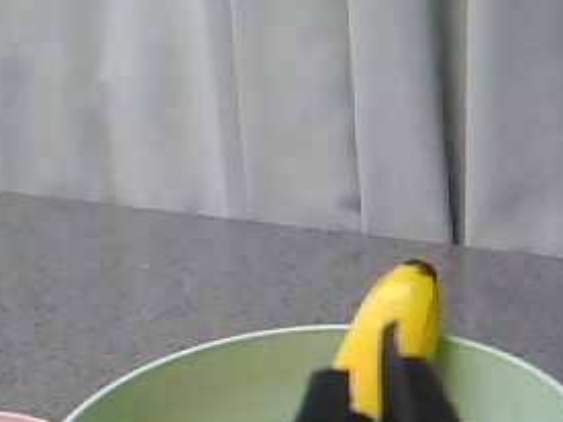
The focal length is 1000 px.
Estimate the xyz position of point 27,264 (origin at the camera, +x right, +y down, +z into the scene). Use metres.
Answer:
(-0.210, 0.043, 0.857)

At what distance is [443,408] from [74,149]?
37.25 inches

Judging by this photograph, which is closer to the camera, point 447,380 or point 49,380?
point 447,380

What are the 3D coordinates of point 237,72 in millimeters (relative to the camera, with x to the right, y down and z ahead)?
(-39, -123, 891)

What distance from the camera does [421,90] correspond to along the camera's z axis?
2.662 ft

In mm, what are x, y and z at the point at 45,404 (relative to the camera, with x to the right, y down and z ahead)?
(-139, 114, 616)

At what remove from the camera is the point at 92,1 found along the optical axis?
3.147 ft

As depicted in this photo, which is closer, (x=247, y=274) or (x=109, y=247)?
(x=247, y=274)

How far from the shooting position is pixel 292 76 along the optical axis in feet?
2.847

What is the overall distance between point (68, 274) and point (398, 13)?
0.338m

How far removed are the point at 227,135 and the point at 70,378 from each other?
13.15 inches

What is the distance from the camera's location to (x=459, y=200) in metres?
0.846

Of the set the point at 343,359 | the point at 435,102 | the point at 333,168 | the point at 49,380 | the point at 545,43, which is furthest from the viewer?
the point at 333,168

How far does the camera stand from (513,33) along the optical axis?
0.768m

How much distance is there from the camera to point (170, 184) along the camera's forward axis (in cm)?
97.6

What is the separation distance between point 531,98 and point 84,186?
0.468 meters

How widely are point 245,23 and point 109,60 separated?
16.7cm

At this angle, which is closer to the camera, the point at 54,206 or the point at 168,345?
the point at 168,345

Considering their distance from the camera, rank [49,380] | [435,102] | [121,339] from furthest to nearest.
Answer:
[435,102], [121,339], [49,380]

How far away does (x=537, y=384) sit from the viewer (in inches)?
15.54

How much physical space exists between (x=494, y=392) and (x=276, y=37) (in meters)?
0.509

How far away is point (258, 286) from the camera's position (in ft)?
2.549

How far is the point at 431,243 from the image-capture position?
0.847 metres
